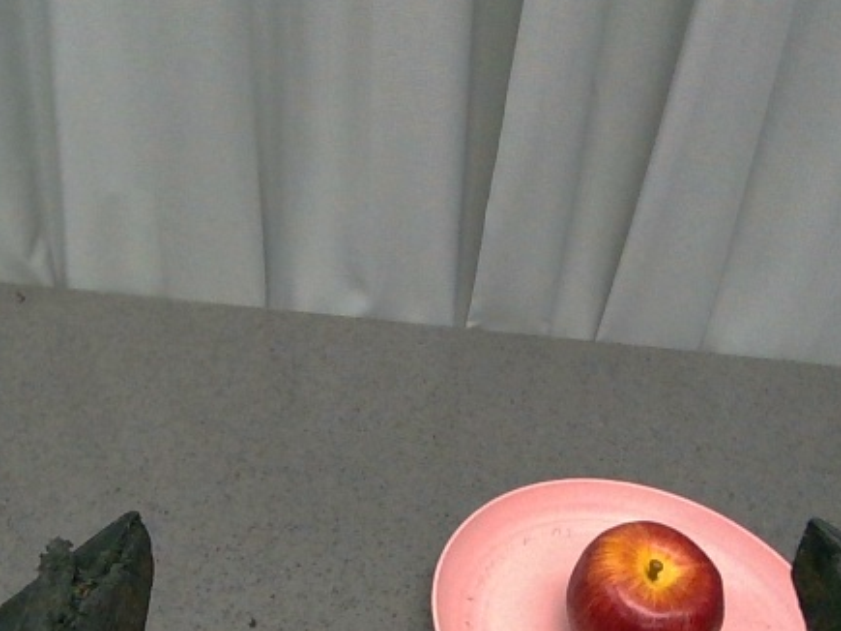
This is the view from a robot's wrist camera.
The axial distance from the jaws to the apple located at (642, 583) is 0.209 meters.
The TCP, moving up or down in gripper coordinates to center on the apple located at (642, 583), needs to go 0.205 meters down.
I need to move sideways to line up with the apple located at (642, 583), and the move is 0.114 meters to the right.
